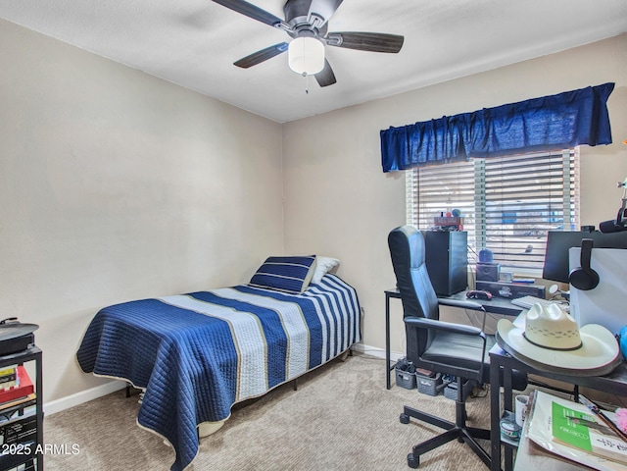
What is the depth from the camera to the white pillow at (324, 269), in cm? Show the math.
Edges: (310, 282), (339, 259)
True size across the view ≈ 35.9 cm
Size in pixels = √((339 - 310)² + (282 - 259)²) = 37 px
Focal length ≈ 320 px
Depth = focal length · true size / size in pixels = 320 · 35.9 / 37 = 310.5 cm
